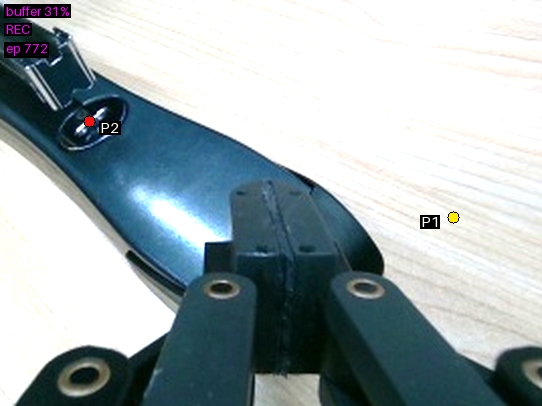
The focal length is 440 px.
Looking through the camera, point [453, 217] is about 13 centimetres away.
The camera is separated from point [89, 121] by 15 centimetres.
